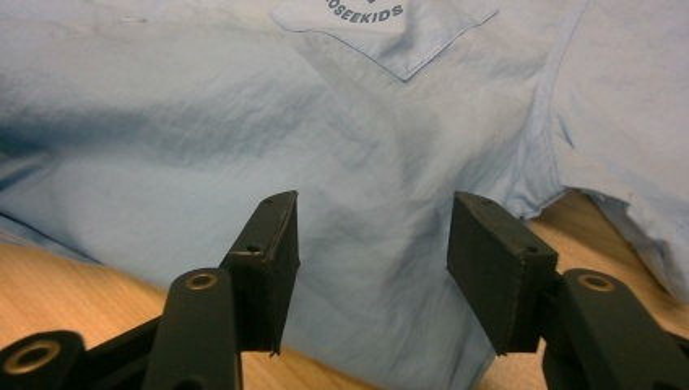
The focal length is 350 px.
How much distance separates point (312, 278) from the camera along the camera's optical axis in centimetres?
10.4

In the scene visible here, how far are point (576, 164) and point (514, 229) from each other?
0.166ft

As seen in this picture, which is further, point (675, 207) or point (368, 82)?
point (368, 82)

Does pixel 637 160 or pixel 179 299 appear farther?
pixel 637 160

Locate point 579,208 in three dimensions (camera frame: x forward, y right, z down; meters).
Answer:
(0.125, 0.084, 0.005)

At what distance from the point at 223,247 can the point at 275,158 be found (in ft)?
0.125

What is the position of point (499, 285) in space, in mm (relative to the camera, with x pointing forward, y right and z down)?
(74, 33, 19)

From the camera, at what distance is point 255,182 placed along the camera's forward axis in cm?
12.8

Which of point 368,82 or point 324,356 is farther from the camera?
point 368,82

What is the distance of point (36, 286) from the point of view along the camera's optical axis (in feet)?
0.438

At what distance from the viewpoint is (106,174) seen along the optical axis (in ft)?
0.439

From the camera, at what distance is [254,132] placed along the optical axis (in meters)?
0.132

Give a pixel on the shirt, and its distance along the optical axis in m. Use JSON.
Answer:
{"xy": [374, 220], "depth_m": 0.113}

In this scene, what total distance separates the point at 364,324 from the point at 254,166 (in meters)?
0.070

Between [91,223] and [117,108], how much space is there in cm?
4.4

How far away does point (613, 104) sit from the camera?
0.136 metres

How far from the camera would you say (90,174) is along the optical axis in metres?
0.135

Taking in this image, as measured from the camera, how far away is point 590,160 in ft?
0.375
